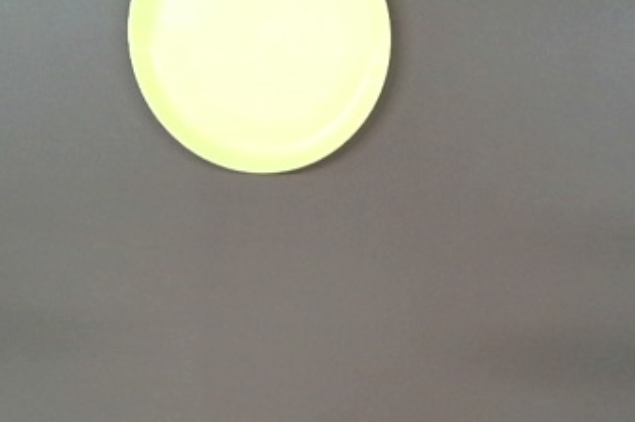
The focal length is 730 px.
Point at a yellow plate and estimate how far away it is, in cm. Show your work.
Position in the image: (260, 34)
Opposite edges: (128, 34), (391, 34)
Span in the image = 391 - 128 = 263 px
Physical span ≈ 18.5 cm
Distance = focal length · physical span / span in the image = 730 · 18.5 / 263 = 51.3 cm
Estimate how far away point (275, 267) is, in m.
0.577
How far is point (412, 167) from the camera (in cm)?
54.8
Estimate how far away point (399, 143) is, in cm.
54.3
